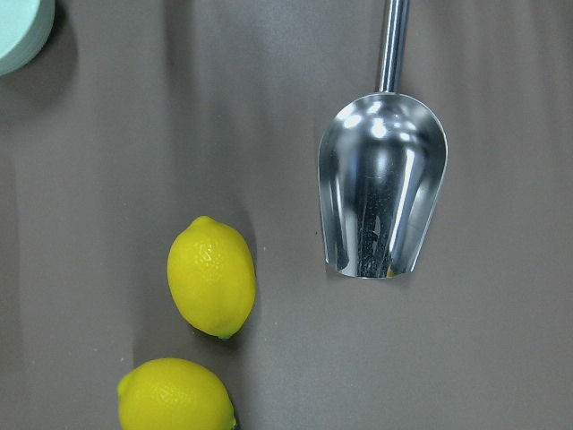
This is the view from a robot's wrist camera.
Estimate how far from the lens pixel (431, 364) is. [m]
0.346m
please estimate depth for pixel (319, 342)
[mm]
349mm
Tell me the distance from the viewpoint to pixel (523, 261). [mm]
345mm
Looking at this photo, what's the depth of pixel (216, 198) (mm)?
354mm
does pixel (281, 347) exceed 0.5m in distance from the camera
nope
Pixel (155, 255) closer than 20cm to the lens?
nope
